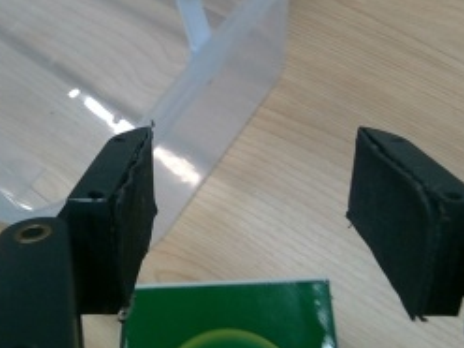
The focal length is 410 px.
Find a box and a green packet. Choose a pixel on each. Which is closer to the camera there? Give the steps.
Box: pixel (38, 29), depth ≈ 31.7 cm
Green packet: pixel (236, 319), depth ≈ 13.7 cm
Compare the depths: 13.7 < 31.7
Closer: green packet
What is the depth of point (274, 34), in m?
0.245
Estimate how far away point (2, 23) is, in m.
0.325
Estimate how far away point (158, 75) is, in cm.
28.2
